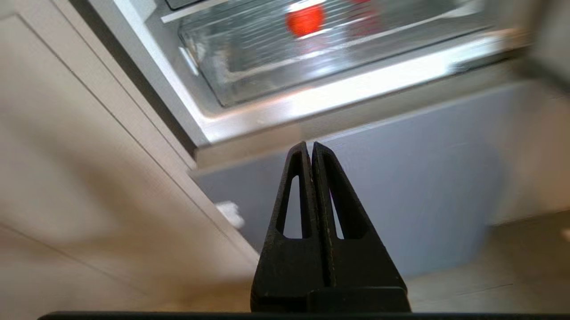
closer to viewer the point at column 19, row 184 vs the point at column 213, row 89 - the point at column 213, row 89
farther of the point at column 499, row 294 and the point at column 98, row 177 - the point at column 499, row 294
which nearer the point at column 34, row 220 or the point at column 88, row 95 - the point at column 88, row 95
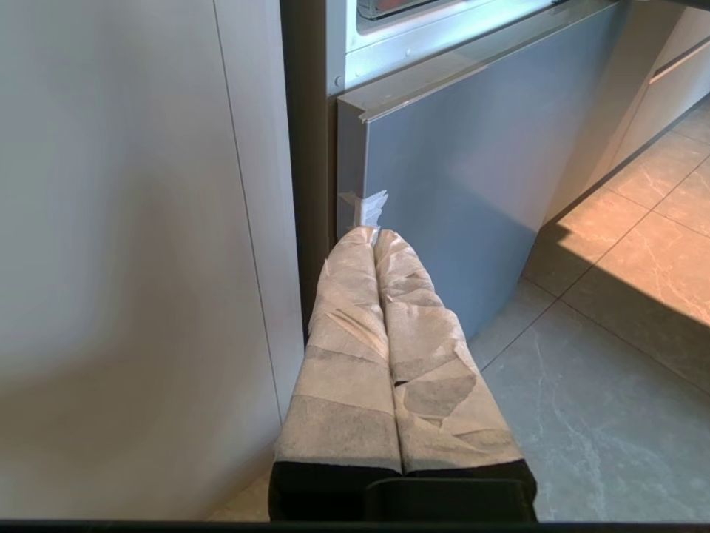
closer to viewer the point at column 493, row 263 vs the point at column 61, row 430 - the point at column 61, row 430
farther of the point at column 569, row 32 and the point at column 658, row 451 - the point at column 658, row 451
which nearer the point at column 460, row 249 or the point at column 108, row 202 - the point at column 108, row 202
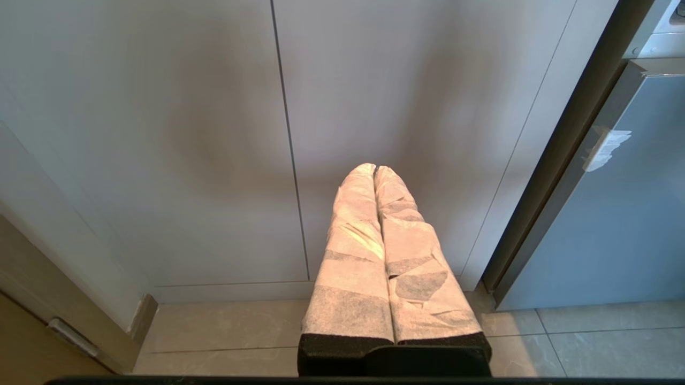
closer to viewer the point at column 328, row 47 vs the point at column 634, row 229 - the point at column 328, row 47
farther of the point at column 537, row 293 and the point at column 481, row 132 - the point at column 537, row 293
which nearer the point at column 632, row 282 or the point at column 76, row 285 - the point at column 76, row 285
